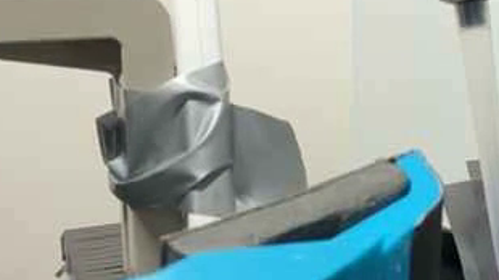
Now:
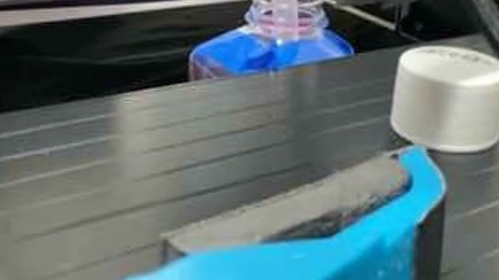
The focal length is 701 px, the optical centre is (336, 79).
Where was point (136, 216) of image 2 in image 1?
out of view
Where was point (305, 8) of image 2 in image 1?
out of view
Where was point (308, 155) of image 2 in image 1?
out of view
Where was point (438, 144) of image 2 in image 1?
out of view
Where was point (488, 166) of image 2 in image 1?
out of view
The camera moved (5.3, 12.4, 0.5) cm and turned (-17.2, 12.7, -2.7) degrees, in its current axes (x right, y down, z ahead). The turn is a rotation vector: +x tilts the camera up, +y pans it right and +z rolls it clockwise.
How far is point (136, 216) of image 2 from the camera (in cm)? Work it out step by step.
In image 1: out of view, so can't triangulate
Depth by eye ≈ 18.9 cm
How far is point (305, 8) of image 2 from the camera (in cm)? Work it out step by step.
In image 1: out of view, so can't triangulate
Depth by eye ≈ 33.3 cm
